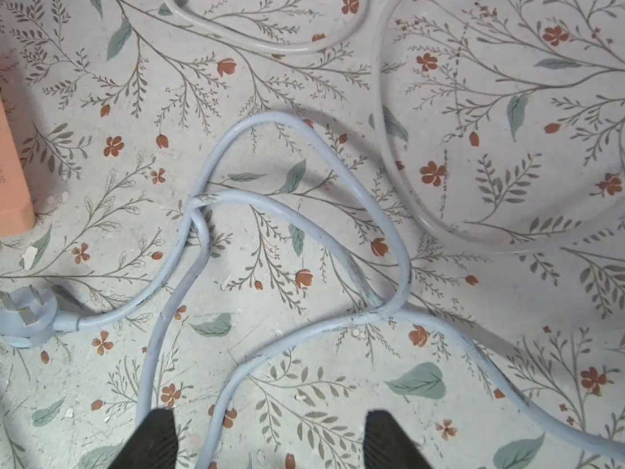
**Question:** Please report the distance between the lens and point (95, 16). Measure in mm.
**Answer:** The range from the camera to point (95, 16) is 303 millimeters.

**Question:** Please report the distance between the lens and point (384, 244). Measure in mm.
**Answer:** The range from the camera to point (384, 244) is 260 millimeters.

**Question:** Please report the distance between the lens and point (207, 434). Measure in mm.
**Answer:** The range from the camera to point (207, 434) is 233 millimeters.

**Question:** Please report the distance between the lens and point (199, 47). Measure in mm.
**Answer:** The range from the camera to point (199, 47) is 295 millimeters.

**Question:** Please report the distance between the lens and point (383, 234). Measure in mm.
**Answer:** The range from the camera to point (383, 234) is 262 millimeters.

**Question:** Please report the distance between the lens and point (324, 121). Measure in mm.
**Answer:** The range from the camera to point (324, 121) is 280 millimeters.

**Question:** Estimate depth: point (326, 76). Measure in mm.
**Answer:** Looking through the camera, point (326, 76) is about 288 millimeters away.

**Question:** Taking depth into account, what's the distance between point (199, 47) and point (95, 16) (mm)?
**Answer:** The Euclidean distance from point (199, 47) to point (95, 16) measures 103 millimeters.

